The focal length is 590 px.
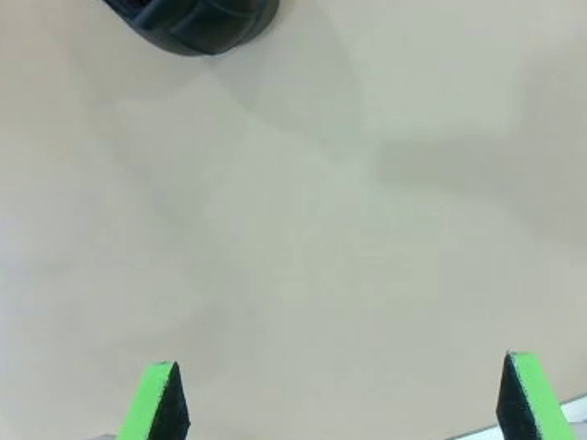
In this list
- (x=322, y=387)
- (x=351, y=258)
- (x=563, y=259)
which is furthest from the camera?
(x=322, y=387)

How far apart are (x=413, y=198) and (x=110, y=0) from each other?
0.19 metres

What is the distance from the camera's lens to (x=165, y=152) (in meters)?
0.36

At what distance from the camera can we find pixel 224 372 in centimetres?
40.3

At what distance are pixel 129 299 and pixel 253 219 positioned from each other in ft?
0.39

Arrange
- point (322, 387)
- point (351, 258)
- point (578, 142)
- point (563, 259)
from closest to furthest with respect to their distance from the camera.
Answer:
point (578, 142), point (563, 259), point (351, 258), point (322, 387)

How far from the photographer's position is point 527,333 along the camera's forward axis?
0.33 metres

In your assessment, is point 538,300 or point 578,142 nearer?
point 578,142

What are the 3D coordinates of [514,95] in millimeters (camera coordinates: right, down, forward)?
(116, -65, 291)

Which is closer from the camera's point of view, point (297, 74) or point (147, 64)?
point (297, 74)

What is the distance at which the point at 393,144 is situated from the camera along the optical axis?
320mm

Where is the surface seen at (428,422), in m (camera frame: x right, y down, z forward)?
(0.087, 0.134, 0.366)

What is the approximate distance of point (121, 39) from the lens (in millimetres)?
352

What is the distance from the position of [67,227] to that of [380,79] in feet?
0.81

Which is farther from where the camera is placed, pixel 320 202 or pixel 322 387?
pixel 322 387

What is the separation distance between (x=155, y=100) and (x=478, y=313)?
0.23 metres

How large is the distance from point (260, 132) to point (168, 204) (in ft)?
0.27

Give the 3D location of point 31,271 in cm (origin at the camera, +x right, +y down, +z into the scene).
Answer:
(-20.6, 4.1, 43.4)

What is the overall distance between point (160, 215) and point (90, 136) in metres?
0.07

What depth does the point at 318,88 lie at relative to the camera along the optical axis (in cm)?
32.3

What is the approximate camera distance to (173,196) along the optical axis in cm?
37.2

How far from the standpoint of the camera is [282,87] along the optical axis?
1.079ft

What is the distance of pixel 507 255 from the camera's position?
317 millimetres
